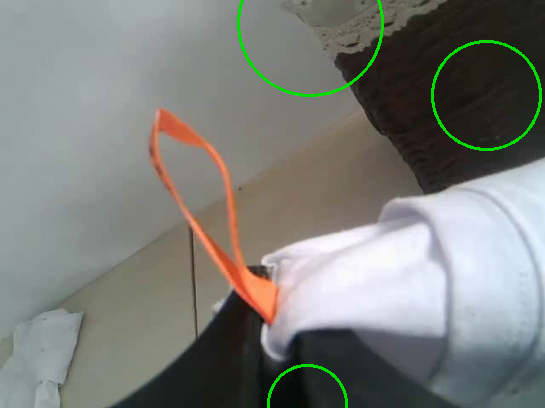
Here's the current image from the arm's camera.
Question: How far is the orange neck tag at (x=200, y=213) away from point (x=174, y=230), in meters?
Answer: Best guess: 0.067 meters.

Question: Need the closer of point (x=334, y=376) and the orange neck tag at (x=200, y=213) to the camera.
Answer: The closer one is point (x=334, y=376).

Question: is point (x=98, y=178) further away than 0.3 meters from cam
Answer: Yes.

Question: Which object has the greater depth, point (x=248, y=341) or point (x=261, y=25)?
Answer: Point (x=261, y=25), I'd say.

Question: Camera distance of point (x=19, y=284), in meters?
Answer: Its depth is about 0.849 meters.

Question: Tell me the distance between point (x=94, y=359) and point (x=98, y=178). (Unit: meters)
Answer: My estimate is 0.329 meters.

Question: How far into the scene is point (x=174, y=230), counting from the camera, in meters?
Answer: 0.817 meters from the camera.

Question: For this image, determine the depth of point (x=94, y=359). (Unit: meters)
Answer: I'd say 0.755 meters.

